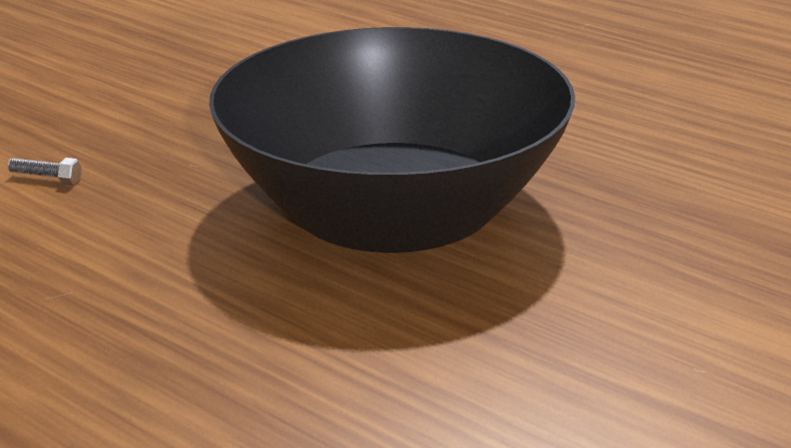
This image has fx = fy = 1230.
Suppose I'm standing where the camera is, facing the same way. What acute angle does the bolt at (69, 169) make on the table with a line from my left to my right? 14 degrees
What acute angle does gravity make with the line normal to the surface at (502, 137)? 54 degrees
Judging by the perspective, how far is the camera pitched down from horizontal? 30 degrees
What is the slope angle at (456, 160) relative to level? 0 degrees
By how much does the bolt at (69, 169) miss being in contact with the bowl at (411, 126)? 1.8 in
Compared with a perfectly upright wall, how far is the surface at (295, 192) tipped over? 28 degrees
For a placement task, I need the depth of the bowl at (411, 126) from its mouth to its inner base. 1.1 in
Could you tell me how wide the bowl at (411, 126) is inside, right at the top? 3.5 in
